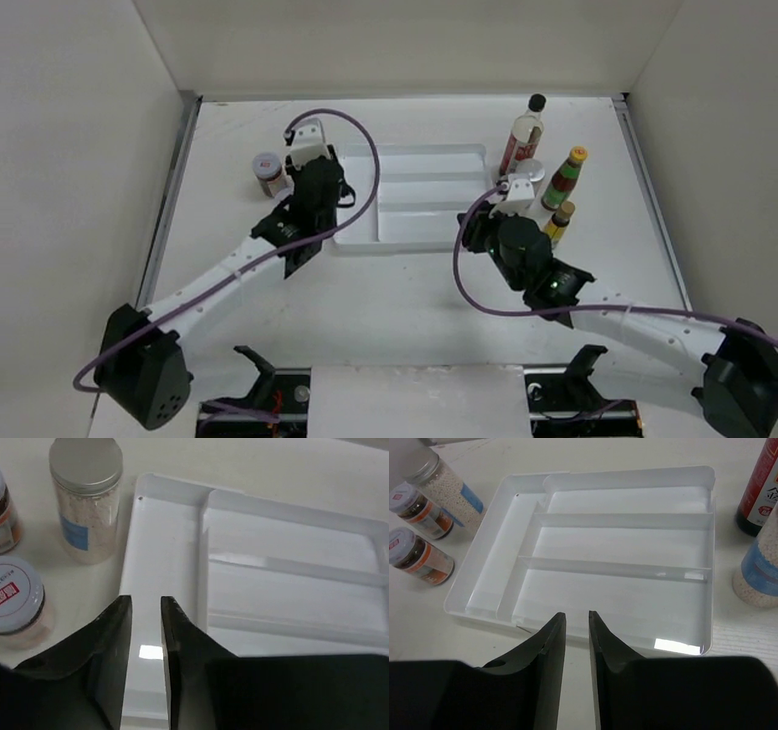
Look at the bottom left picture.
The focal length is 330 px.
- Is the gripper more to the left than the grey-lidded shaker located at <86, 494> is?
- no
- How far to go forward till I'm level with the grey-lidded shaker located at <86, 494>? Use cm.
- Looks like 12.6 cm.
